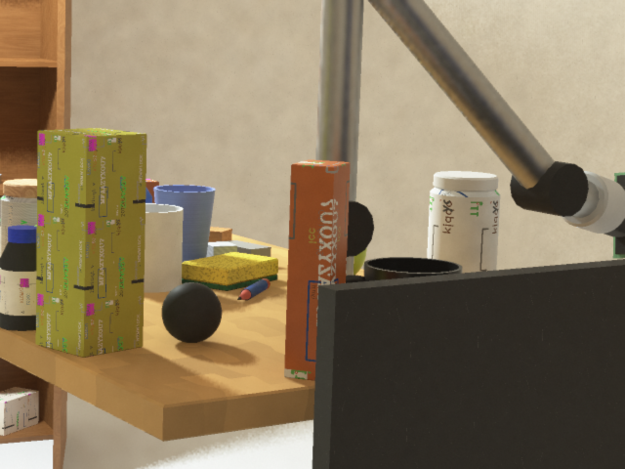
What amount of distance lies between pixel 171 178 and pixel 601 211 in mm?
2449

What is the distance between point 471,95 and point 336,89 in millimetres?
136

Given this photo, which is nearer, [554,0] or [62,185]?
[62,185]

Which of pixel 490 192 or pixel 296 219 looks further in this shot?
pixel 490 192

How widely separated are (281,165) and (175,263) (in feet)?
7.76

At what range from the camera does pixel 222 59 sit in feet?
13.05

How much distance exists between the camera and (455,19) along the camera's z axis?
4234 mm

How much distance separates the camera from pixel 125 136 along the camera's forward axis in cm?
140.3

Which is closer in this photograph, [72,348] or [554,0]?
[72,348]

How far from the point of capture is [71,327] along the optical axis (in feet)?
4.62

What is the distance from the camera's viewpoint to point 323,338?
3.393ft

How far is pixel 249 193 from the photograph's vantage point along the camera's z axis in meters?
4.06

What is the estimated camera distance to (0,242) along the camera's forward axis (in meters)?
1.85

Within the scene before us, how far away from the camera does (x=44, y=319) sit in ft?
4.70

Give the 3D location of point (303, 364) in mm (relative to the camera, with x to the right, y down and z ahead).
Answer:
(-8, 112, 1345)

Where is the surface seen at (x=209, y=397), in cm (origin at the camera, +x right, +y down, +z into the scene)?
(-8.4, 13.2, 127.7)

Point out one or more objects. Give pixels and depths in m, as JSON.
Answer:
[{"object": "box", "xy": [313, 254], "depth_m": 1.330}]

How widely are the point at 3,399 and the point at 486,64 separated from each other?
1.69 meters
